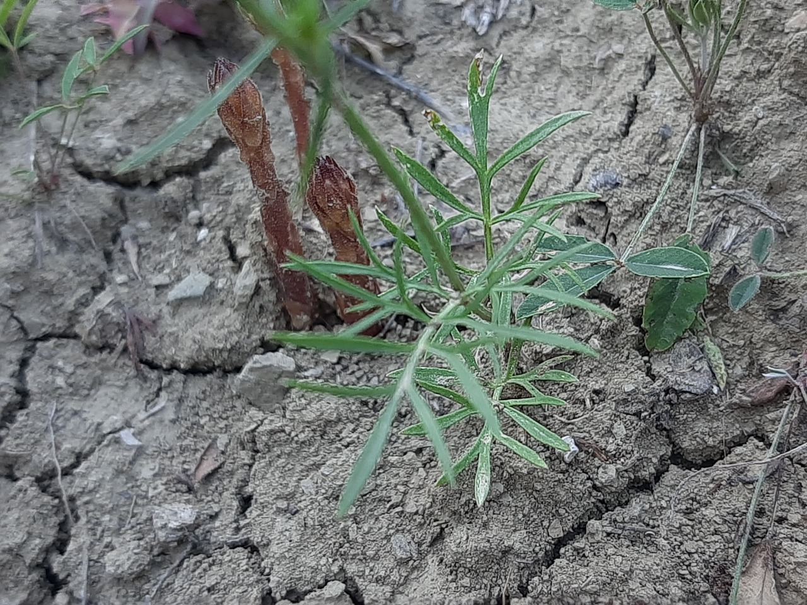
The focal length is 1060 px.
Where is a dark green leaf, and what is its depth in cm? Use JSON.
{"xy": [198, 109], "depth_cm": 28.7}
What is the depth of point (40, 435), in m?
0.433
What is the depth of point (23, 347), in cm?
45.1
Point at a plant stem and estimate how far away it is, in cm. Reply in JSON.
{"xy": [401, 187], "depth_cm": 30.7}
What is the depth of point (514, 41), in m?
0.524
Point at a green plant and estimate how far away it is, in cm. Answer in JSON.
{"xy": [70, 106], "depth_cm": 44.9}
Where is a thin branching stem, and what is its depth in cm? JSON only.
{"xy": [660, 193], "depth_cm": 44.2}
